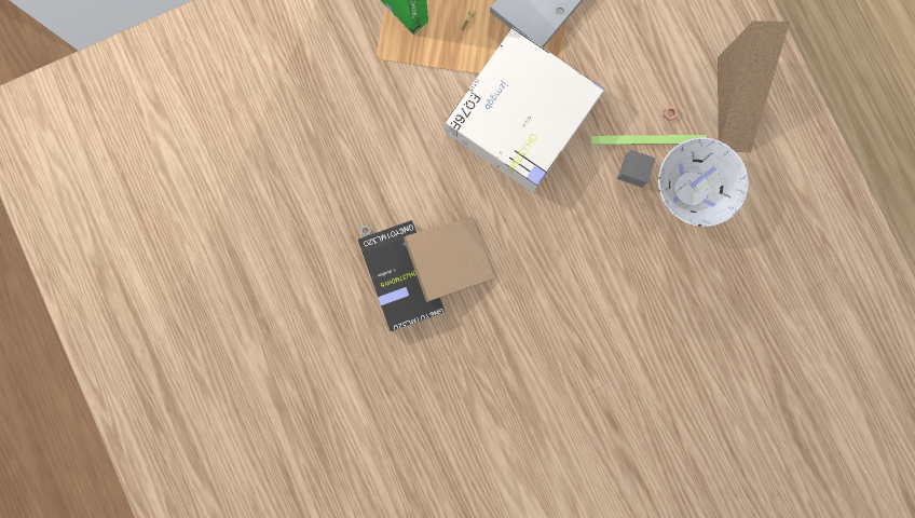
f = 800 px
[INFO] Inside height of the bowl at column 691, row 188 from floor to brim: 0.050 metres
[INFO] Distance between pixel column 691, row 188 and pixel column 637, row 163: 0.087 metres
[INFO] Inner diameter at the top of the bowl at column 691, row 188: 0.108 metres
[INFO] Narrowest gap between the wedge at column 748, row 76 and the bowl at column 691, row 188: 0.034 metres
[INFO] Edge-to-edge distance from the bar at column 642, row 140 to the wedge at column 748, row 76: 0.016 metres
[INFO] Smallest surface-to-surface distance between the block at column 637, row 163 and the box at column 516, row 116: 0.070 metres
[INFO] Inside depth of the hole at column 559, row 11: 0.004 metres
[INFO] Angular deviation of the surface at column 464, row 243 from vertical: 67°
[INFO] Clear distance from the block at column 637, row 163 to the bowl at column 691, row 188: 0.015 metres
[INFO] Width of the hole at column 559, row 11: 0.011 metres
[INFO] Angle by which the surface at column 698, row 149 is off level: 57°
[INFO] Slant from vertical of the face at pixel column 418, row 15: 0°
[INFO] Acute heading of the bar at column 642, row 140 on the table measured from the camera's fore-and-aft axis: 89°
